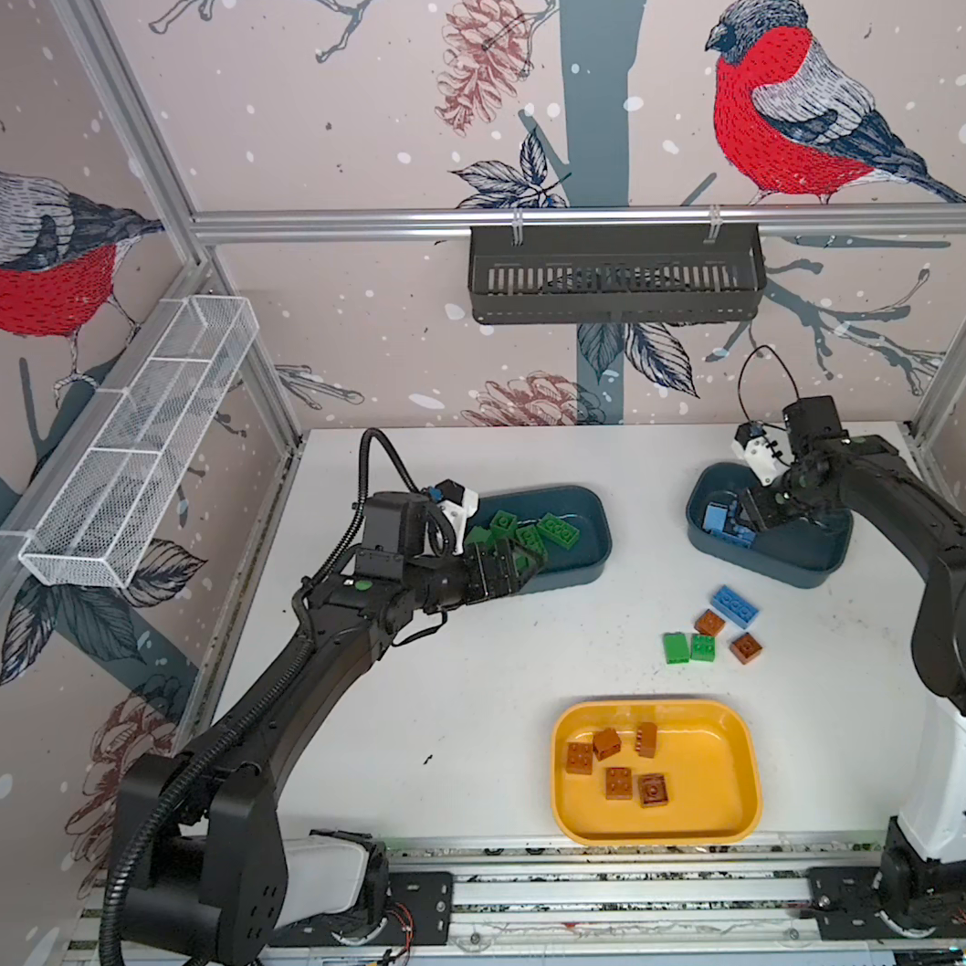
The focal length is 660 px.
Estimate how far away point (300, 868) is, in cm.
53.3
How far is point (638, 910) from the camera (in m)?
0.75
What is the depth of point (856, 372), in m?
1.21
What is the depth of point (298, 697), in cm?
49.8
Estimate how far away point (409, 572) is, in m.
0.70
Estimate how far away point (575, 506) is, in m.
1.07
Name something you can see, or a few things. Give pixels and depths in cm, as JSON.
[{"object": "long green lego brick", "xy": [554, 526], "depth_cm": 108.6}, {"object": "brown lego brick", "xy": [744, 647], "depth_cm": 94.6}, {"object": "white wire mesh shelf", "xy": [133, 444], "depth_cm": 80.0}, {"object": "black hanging wire basket", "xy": [518, 272], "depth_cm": 97.7}]
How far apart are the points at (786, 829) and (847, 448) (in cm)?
46.6
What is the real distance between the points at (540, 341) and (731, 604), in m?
0.55
